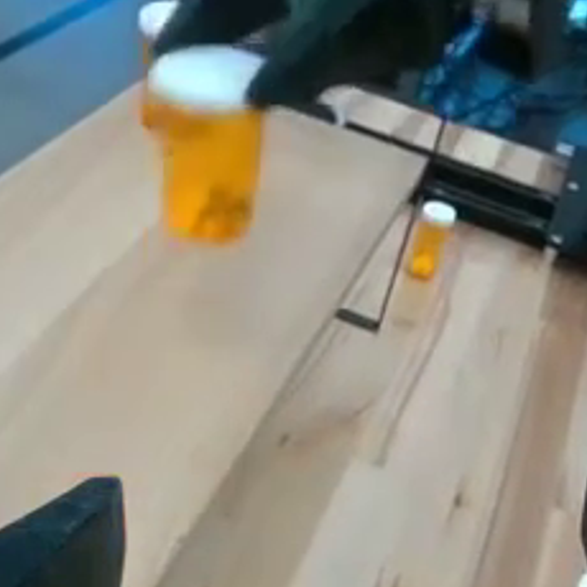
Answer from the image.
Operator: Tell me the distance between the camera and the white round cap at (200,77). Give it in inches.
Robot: 11.9 inches.
